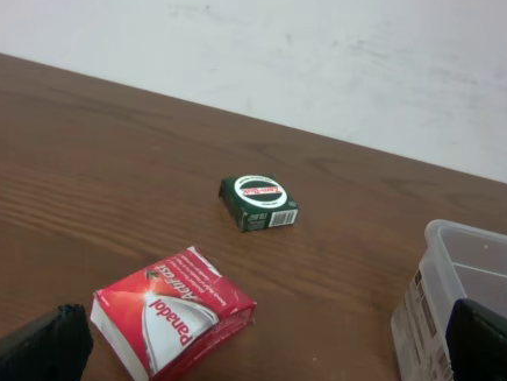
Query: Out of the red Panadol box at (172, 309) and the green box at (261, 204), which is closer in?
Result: the red Panadol box
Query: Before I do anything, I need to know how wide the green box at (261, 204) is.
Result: 6.9 centimeters
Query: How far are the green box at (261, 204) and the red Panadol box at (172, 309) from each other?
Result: 15.8 centimeters
